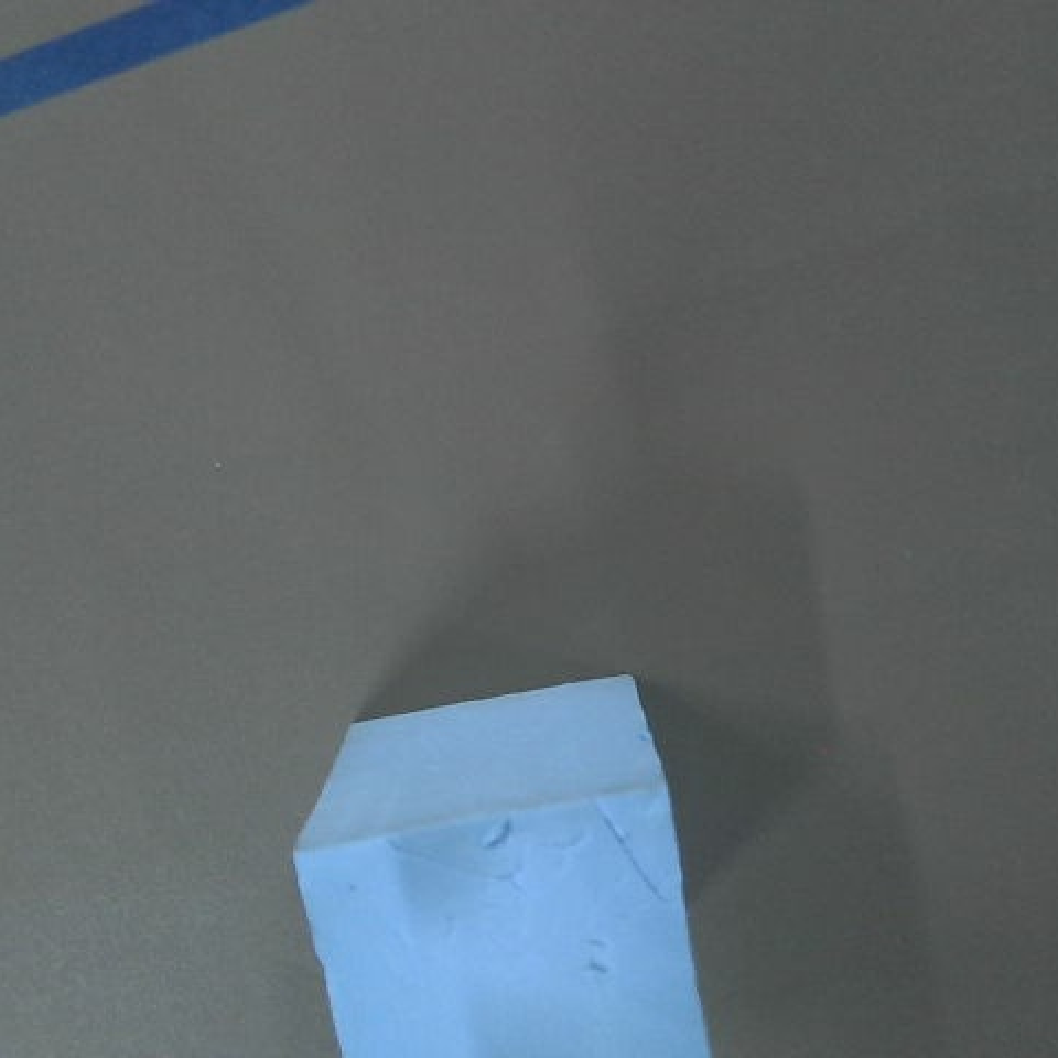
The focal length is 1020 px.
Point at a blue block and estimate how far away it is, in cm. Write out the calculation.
Location: (490, 876)
Endpoints: (312, 921), (678, 864)
Size in pixels = √((678 − 312)² + (921 − 864)²) = 370 px
Physical size ≈ 5.9 cm
Depth = focal length × physical size / size in pixels = 1020 × 5.9 / 370 = 16.3 cm
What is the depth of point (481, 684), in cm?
22.3
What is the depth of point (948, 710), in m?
0.223
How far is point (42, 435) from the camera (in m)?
0.215
